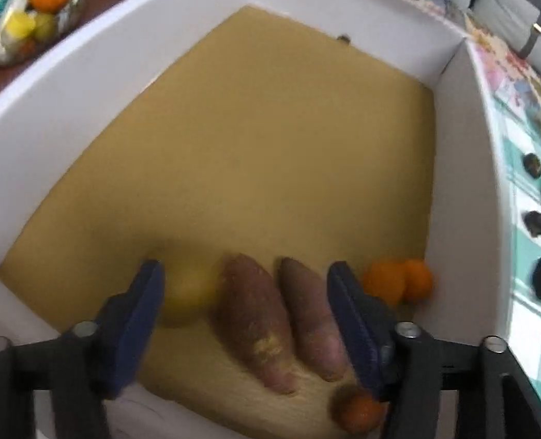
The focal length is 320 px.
What distance is the spot at pixel <395, 337> from the camera at, in inches? I'd estimate 3.1 inches.
Between the spot at pixel <364, 148> and the spot at pixel <130, 260>, what's closest to the camera? Looks like the spot at pixel <130, 260>.
How far does the spot at pixel <143, 31> lie from the point of view of this shot, in inches? Around 8.2 inches.
Compute the depth of the spot at pixel <162, 252> in camera coordinates. (in inches) Approximately 8.2 inches.
Work out how far the spot at pixel <465, 271> is from the camera's viewpoint. (in inches) Maybe 7.3 inches.
depth of the spot at pixel <411, 138>
(in inches) 12.7 inches or so.
